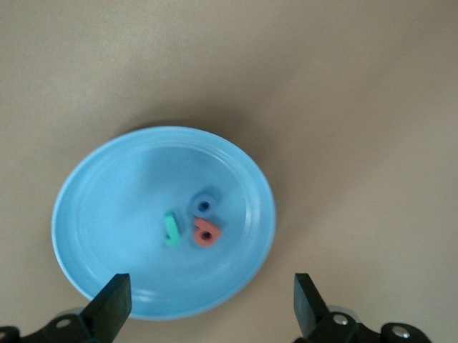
Check whether the width of the blue plate is under 40 centimeters.
Yes
